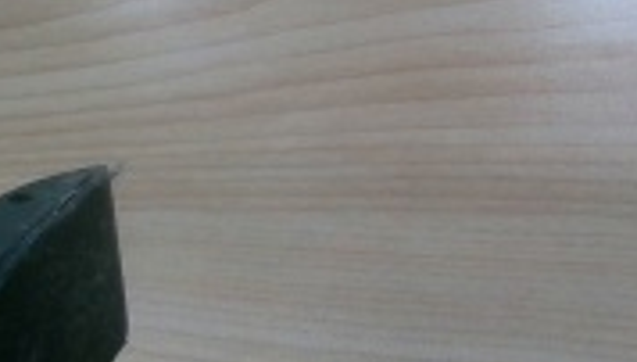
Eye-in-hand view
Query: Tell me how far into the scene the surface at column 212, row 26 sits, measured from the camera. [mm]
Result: Roughly 202 mm.
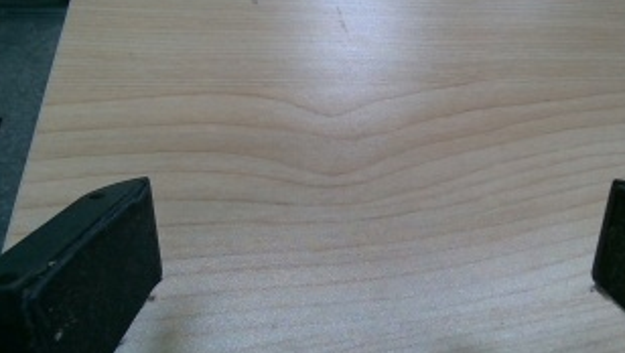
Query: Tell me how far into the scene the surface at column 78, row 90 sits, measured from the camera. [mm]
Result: Roughly 148 mm.
